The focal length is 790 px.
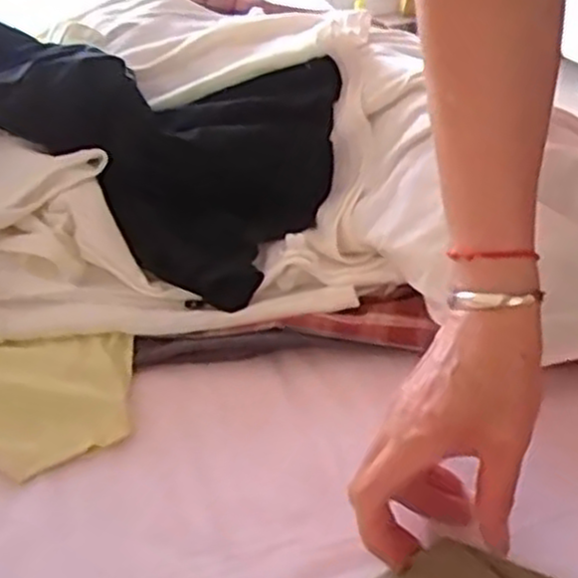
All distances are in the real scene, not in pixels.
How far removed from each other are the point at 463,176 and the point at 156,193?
0.978ft

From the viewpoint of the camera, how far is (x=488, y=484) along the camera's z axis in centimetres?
40.2

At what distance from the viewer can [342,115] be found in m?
0.603

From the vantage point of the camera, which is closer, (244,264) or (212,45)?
(244,264)

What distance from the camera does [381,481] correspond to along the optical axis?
391 mm

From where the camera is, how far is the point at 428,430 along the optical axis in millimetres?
390

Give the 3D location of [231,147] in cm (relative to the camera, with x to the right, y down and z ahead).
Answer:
(-4.5, -11.1, 61.2)

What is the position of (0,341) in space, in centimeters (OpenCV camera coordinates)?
(-20.2, 3.6, 56.6)

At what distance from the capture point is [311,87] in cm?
60.3

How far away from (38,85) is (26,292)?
0.174m

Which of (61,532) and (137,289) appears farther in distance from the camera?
(137,289)

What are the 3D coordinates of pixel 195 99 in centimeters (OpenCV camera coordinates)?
(-8.1, -16.5, 67.6)

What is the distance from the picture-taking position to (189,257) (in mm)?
590

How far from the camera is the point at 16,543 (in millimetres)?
463

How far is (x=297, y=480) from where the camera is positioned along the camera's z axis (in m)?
0.477

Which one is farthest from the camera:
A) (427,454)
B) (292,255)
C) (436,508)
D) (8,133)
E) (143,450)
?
(8,133)

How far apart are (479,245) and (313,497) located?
179 mm

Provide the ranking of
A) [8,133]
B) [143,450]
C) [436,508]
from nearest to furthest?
[436,508], [143,450], [8,133]

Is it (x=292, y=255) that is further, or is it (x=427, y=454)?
(x=292, y=255)

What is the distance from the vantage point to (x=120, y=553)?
17.88 inches

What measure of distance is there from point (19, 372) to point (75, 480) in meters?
0.097

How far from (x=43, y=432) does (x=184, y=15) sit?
430 millimetres

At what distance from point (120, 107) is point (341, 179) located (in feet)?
0.719
